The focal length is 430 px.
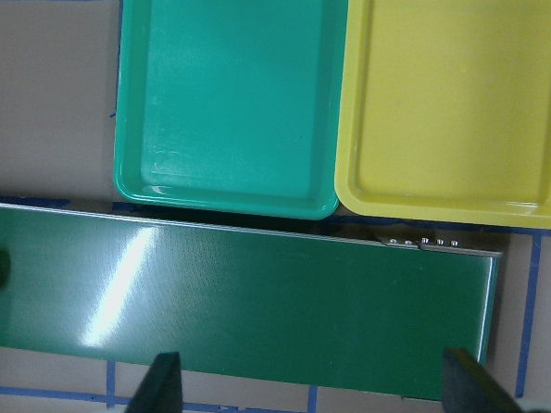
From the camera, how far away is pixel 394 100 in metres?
0.473

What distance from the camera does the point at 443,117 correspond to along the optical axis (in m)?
0.472

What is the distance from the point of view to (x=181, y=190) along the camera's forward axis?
492mm

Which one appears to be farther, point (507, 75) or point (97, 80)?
point (97, 80)

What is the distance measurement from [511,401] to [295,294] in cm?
32.1

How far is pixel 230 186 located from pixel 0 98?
290 millimetres

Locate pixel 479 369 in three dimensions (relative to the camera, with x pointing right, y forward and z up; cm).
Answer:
(6.0, 12.6, -4.8)

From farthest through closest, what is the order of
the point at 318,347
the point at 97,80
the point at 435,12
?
1. the point at 97,80
2. the point at 435,12
3. the point at 318,347

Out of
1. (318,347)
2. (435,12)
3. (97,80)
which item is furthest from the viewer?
(97,80)

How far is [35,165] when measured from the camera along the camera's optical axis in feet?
1.666

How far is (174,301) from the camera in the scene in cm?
43.7

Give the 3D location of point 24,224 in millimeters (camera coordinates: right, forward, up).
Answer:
(-256, 440, -18)

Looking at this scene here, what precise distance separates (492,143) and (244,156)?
27.5 centimetres

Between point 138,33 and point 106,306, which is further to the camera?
point 138,33

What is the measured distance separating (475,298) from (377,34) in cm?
29.3

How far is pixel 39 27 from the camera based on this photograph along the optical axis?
49.3 cm

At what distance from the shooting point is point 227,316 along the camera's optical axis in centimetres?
43.5

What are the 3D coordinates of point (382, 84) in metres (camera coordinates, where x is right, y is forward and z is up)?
(0.118, 0.472, 0.134)

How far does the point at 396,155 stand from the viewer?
1.571 feet

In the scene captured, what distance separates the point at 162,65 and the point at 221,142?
109mm

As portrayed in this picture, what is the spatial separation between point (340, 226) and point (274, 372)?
17.2cm

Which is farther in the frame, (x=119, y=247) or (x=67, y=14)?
(x=67, y=14)

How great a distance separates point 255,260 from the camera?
0.428m
